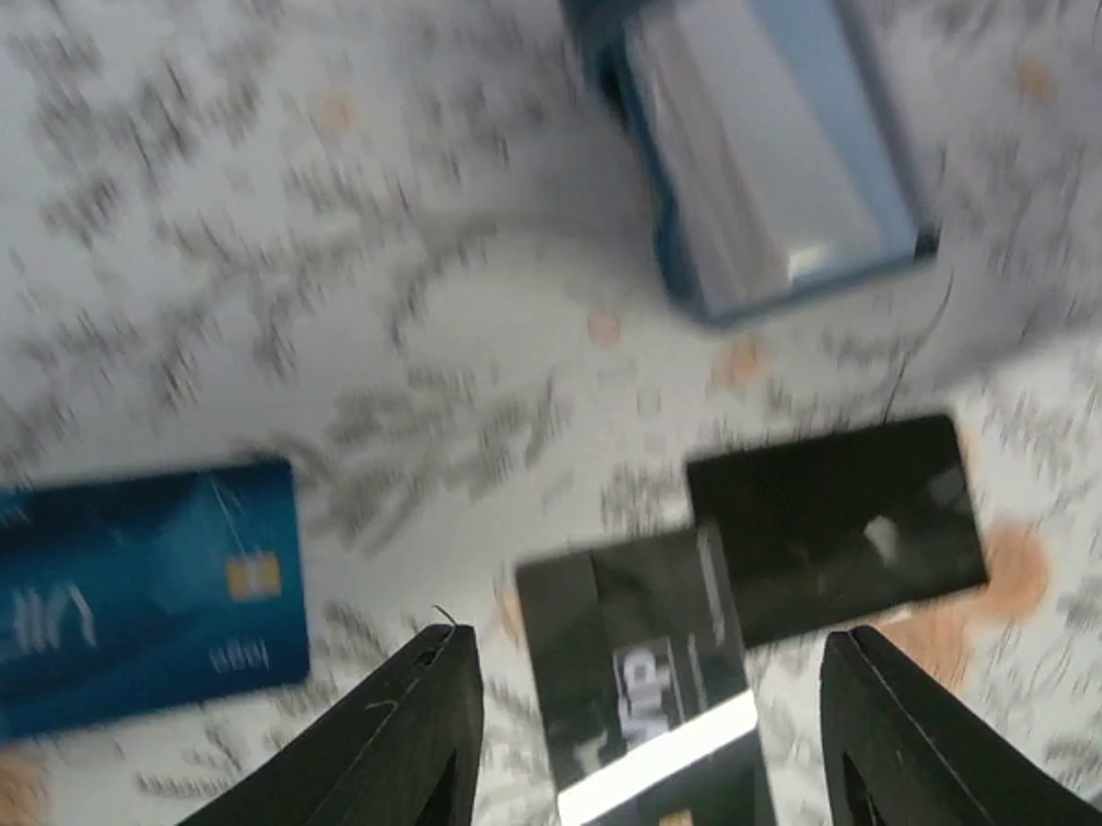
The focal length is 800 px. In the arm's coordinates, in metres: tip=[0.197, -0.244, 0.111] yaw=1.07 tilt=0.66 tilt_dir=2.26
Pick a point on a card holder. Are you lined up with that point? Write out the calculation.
Card holder: pixel (732, 67)
Where the gripper would land if it went straight down: (535, 592)
Gap right in the picture ≈ 0.047 m
Gap up in the picture ≈ 0.135 m
Picture right, in the arm's axes = (cos(yaw), sin(yaw)) = (cos(1.07), sin(1.07)) = (0.480, 0.877)
Picture up, in the arm's axes = (-sin(yaw), cos(yaw)) = (-0.877, 0.480)
Move = gap right × picture right + gap up × picture up = 0.047 × (0.480, 0.877) + 0.135 × (-0.877, 0.480) = (-0.096, 0.106) m
New position = tip + move = (0.197, -0.244) + (-0.096, 0.106) = (0.101, -0.138) m
Distance to move = √((-0.096)² + 0.106²) = 0.143 m
Lined up (within 0.02 m)? 0.143 ≥ 0.02, so no
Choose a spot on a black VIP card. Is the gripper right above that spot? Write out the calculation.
Black VIP card: pixel (841, 512)
Where the gripper would land if it went straight down: (535, 592)
Gap right in the picture ≈ 0.085 m
Gap up in the picture ≈ 0.019 m
Picture right, in the arm's axes = (cos(yaw), sin(yaw)) = (cos(1.07), sin(1.07)) = (0.480, 0.877)
Picture up, in the arm's axes = (-sin(yaw), cos(yaw)) = (-0.877, 0.480)
Move = gap right × picture right + gap up × picture up = 0.085 × (0.480, 0.877) + 0.019 × (-0.877, 0.480) = (0.024, 0.084) m
New position = tip + move = (0.197, -0.244) + (0.024, 0.084) = (0.221, -0.160) m
Distance to move = √(0.024² + 0.084²) = 0.087 m
Lined up (within 0.02 m)? 0.087 ≥ 0.02, so no
